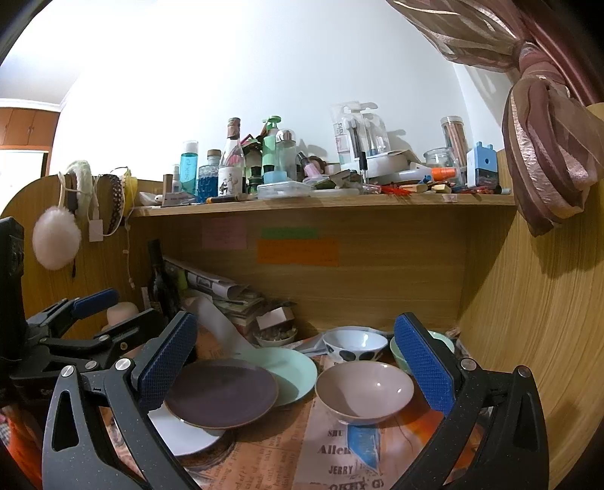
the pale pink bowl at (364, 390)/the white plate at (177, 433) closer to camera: The white plate
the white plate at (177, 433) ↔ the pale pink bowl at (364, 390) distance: 0.320 metres
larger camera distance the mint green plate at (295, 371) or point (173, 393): The mint green plate at (295, 371)
